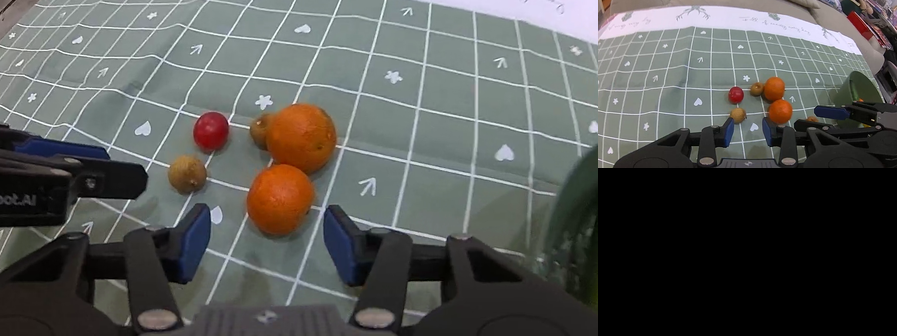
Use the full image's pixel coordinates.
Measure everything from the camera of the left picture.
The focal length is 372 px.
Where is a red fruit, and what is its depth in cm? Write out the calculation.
Location: (211, 130)
Opposite edges: (201, 151), (220, 113)
Apparent size = √((220 - 201)² + (151 - 113)²) = 42 px
Real size ≈ 3.1 cm
Distance = focal length × real size / apparent size = 372 × 3.1 / 42 = 27.5 cm
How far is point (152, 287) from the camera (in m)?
0.068
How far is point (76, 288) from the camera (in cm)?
6.2
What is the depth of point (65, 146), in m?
0.179
